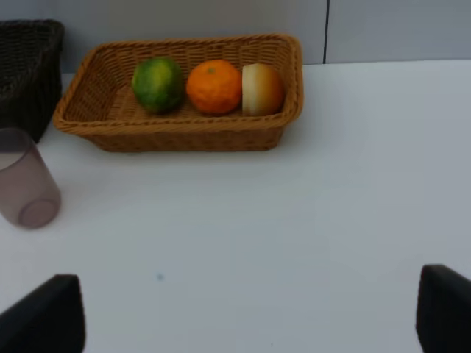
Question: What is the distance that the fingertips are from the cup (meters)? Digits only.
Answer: 0.348

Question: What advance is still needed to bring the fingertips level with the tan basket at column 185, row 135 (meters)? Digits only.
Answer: 0.351

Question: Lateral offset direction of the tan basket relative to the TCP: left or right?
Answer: left

